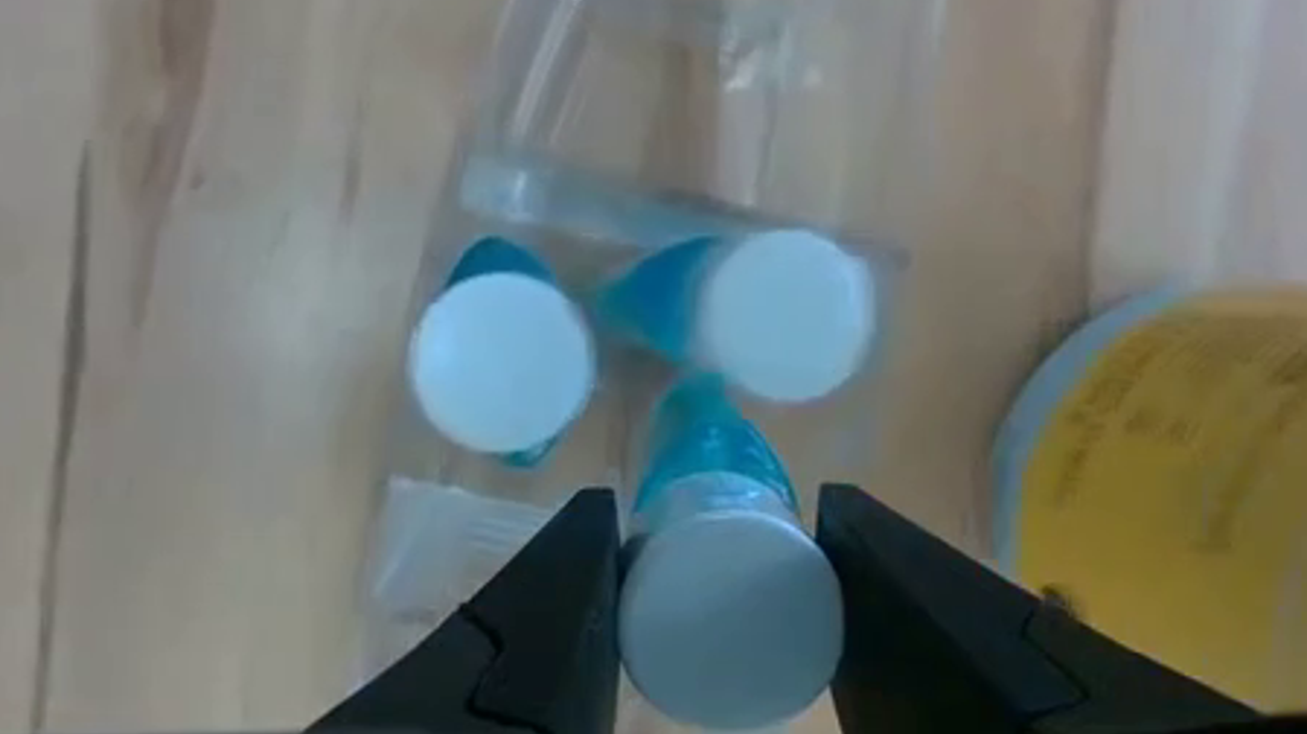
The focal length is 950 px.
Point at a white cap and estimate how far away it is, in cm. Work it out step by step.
Position in the image: (787, 295)
Endpoints: (787, 231), (787, 400)
Span in pixels = 400 − 231 = 169 px
Real span ≈ 2.4 cm
Depth = focal length × real span / span in pixels = 950 × 2.4 / 169 = 13.5 cm
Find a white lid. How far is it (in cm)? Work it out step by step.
Position in the image: (729, 607)
Endpoints: (732, 514), (732, 729)
Span in pixels = 729 − 514 = 215 px
Real span ≈ 2.1 cm
Depth = focal length × real span / span in pixels = 950 × 2.1 / 215 = 9.3 cm
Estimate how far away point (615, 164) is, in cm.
21.6
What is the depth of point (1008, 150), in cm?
22.7
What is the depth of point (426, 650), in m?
0.068
